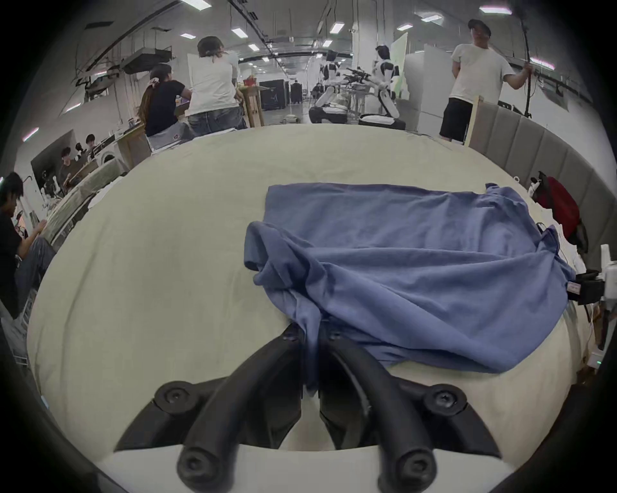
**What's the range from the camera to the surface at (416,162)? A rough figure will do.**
Looks like 0.39 metres.

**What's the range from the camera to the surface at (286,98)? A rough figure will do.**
Looks like 5.37 metres.

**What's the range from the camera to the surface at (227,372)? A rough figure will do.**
Looks like 0.11 metres.

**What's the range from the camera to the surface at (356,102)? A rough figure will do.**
Looks like 2.76 metres.

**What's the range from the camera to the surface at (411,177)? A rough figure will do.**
Looks like 0.32 metres.

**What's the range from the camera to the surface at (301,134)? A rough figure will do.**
Looks like 0.57 metres.

